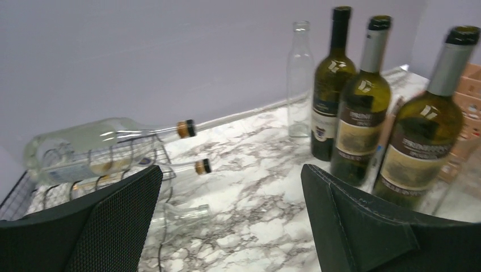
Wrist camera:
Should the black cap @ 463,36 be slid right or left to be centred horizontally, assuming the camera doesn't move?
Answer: left
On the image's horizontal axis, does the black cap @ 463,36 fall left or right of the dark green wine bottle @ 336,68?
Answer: right
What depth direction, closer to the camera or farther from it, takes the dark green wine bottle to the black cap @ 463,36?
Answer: closer
